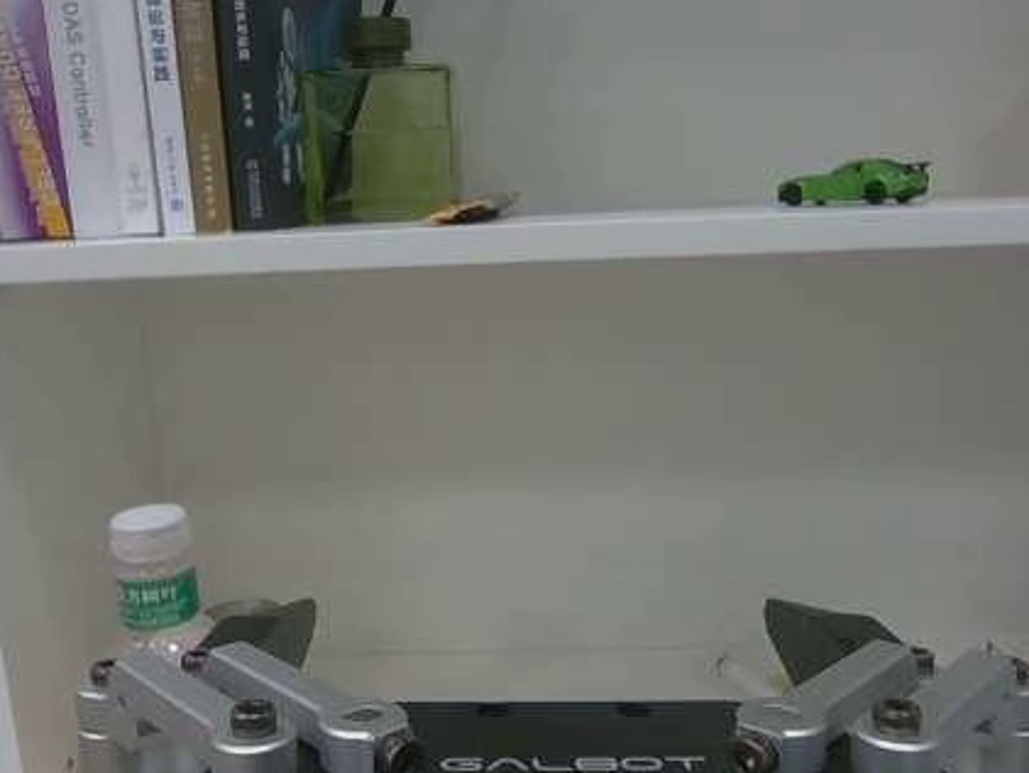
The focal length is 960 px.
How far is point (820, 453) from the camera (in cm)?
72.6
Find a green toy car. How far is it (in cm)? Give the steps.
Location: (856, 179)
Endpoints: (777, 184), (929, 179)
Size in pixels = sqrt((929 - 777)**2 + (184 - 179)**2) = 152 px
Real size ~ 8.2 cm
Distance = focal length * real size / size in pixels = 960 * 8.2 / 152 = 51.8 cm
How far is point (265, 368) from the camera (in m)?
0.73
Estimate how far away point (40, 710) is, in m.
0.56
